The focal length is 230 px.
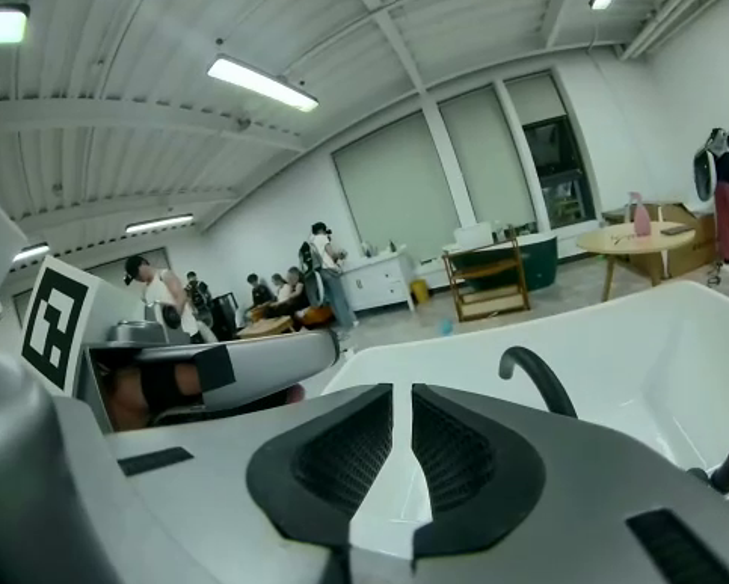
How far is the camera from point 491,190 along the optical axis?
2383 millimetres

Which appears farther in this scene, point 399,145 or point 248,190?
point 248,190

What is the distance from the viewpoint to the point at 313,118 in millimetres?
2490

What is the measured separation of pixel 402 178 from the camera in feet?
9.201

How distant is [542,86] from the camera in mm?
1614

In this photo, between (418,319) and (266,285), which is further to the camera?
(266,285)

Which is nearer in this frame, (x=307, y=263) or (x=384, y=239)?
(x=307, y=263)

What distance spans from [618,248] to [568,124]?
2.603 metres

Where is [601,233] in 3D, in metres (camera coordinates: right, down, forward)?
(1.186, -0.280, 0.761)

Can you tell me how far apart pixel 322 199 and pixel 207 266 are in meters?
3.435

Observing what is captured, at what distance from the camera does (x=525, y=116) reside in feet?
6.119

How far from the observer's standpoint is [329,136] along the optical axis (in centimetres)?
273.6

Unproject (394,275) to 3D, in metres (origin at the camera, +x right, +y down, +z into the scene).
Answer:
(0.362, -0.199, 2.751)

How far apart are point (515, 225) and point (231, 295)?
17.751 ft

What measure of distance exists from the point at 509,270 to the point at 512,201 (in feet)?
3.478

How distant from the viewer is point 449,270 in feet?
6.399

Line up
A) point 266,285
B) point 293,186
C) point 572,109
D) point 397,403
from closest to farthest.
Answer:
point 397,403 < point 572,109 < point 293,186 < point 266,285

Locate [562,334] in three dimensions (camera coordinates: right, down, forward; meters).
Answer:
(0.659, 0.160, 0.600)

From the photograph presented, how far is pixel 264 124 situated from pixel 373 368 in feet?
9.622

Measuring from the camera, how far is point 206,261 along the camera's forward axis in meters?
4.831

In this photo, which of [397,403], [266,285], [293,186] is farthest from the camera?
[266,285]

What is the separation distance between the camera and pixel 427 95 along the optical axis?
7.234 ft

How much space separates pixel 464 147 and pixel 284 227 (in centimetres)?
301.4
